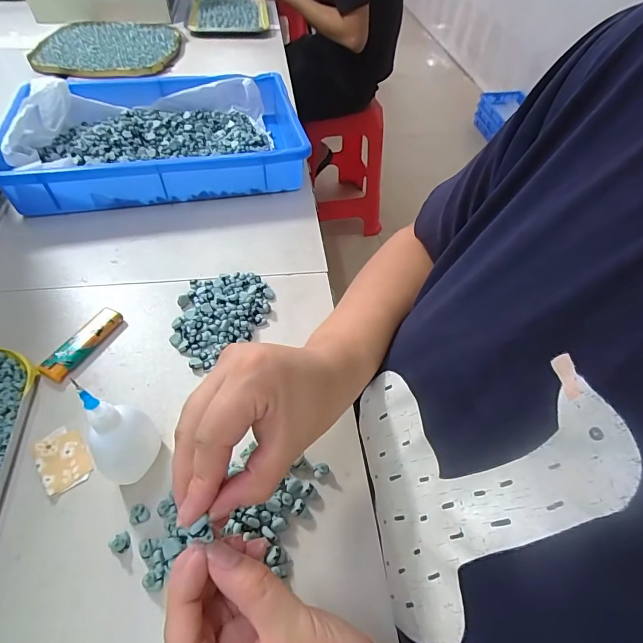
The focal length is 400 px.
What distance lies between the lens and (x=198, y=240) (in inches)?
18.08

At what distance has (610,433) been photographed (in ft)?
0.500

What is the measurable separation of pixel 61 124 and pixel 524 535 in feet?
2.293

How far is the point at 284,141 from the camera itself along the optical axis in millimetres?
608

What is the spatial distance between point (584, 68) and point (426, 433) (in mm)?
209

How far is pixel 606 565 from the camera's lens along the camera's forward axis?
0.588 feet

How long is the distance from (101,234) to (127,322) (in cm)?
15.1

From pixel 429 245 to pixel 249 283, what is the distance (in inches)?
7.35

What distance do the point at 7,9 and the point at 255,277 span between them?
1.205 m

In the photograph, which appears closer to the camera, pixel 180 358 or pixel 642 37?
pixel 642 37

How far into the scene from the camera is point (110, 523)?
27.5 centimetres

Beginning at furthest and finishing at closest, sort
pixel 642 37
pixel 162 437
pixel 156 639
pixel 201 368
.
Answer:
pixel 201 368 → pixel 162 437 → pixel 156 639 → pixel 642 37

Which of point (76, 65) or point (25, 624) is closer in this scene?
point (25, 624)

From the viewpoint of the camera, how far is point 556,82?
0.718 ft

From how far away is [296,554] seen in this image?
26.6 cm

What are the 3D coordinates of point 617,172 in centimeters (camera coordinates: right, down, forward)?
(13.0, -6.5, 17.4)

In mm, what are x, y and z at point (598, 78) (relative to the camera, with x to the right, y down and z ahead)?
(133, -117, 190)

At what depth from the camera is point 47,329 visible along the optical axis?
38.3 centimetres

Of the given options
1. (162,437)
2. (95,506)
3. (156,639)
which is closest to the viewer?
(156,639)

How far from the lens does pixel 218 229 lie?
0.472m

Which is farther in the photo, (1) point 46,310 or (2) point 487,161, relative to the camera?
(1) point 46,310

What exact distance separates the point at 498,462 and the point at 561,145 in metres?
0.162

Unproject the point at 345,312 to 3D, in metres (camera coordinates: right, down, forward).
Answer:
(0.018, -0.007, 0.293)
